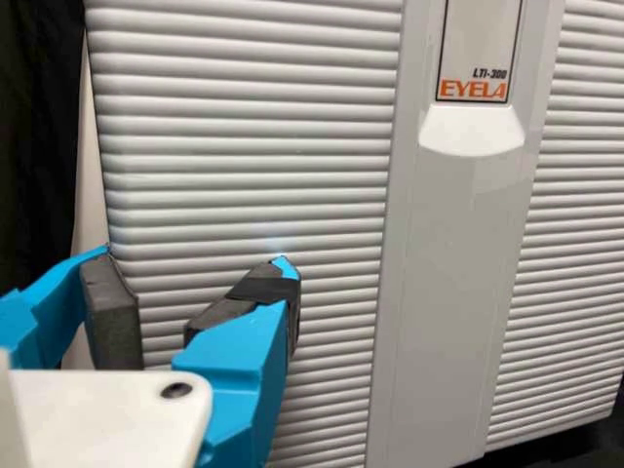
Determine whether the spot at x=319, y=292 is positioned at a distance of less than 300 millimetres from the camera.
yes
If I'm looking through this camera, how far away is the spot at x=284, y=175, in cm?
The spot at x=284, y=175 sits about 18.9 centimetres away.
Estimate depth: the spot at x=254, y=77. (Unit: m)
That's 0.174 metres.
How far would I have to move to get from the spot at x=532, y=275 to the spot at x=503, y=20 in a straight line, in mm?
Close to 134 millimetres.
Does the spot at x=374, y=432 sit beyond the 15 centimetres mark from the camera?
yes
